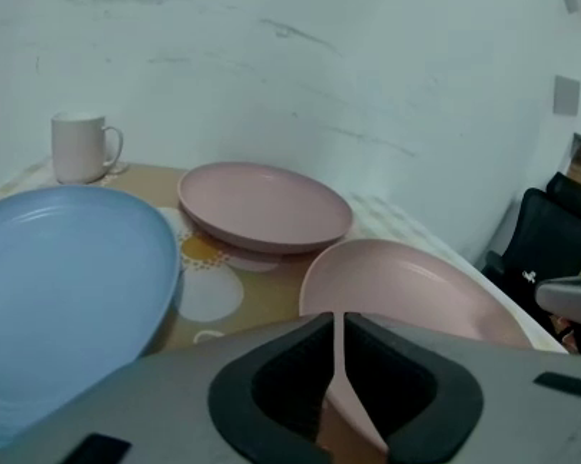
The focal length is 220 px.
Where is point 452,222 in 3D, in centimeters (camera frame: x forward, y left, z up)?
(71.0, -64.7, 2.7)

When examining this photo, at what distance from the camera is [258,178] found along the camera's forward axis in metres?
0.38

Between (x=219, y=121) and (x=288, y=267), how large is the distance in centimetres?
29.2

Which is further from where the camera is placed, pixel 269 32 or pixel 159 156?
pixel 159 156

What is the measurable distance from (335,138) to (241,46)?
0.25 meters

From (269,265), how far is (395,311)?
0.14 meters

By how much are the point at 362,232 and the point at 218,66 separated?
374 mm

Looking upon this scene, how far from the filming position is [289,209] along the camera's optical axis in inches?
13.49

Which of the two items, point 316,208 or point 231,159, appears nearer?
point 316,208

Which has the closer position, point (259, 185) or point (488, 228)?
point (259, 185)

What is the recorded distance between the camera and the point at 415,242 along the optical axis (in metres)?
0.35

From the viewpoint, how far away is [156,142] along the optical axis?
352mm

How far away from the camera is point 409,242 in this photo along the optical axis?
0.35 meters

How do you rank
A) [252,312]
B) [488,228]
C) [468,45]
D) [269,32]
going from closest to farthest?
[252,312]
[269,32]
[468,45]
[488,228]

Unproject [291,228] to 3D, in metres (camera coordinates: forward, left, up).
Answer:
(0.301, -0.001, 0.005)

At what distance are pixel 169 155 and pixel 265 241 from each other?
0.954ft

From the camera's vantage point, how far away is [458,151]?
52.0 cm

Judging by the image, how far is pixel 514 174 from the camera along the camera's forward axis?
0.68 metres

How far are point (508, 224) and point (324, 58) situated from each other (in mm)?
1378

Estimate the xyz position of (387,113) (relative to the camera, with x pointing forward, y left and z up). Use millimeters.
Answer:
(412, -212, 271)

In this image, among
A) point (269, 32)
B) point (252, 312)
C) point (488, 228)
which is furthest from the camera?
point (488, 228)

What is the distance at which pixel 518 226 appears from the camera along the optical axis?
0.75 m

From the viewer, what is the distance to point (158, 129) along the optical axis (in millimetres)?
341
